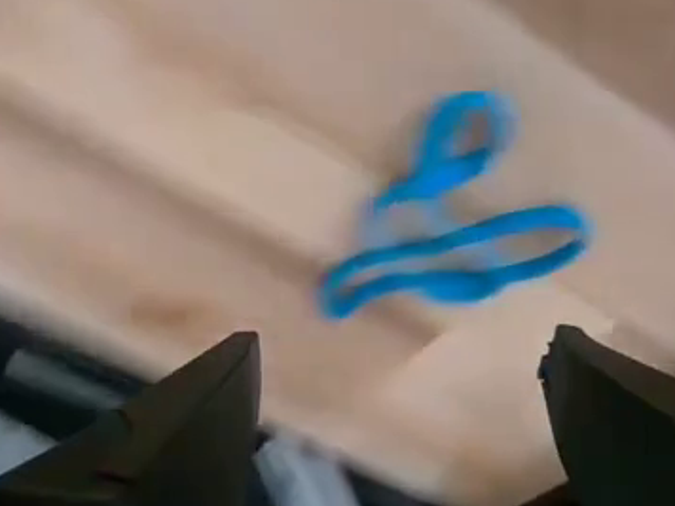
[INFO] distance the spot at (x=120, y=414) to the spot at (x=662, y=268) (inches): 5.8
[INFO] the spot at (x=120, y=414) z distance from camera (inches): 3.0
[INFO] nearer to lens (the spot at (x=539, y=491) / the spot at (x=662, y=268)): spot at (x=662, y=268)
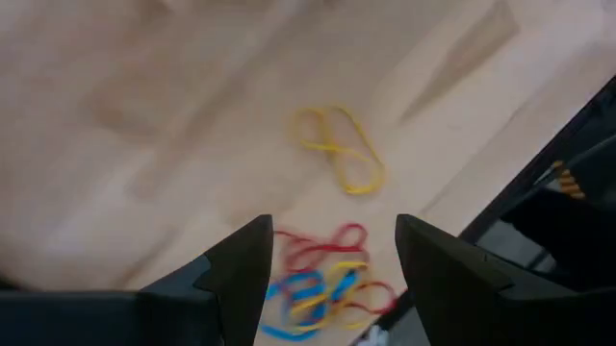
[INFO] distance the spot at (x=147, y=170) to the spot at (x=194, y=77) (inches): 2.5
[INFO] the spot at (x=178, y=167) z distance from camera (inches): 7.6
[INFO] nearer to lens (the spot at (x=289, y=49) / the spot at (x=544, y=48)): spot at (x=289, y=49)
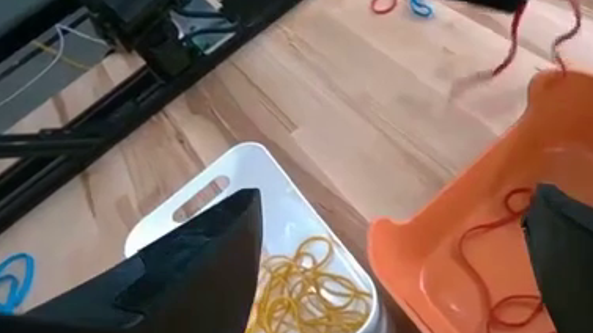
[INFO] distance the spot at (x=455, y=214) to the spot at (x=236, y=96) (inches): 12.2
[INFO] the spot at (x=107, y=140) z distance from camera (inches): 24.9
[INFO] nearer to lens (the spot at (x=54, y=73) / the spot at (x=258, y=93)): spot at (x=258, y=93)
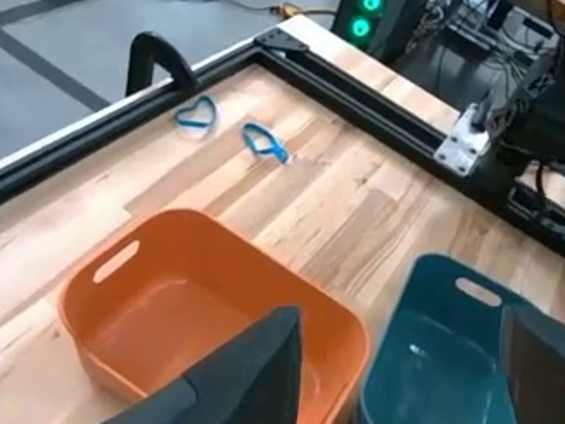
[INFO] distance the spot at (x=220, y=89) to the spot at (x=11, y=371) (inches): 17.1
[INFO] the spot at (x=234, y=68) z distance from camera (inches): 30.7
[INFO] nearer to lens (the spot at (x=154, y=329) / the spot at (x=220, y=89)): spot at (x=154, y=329)
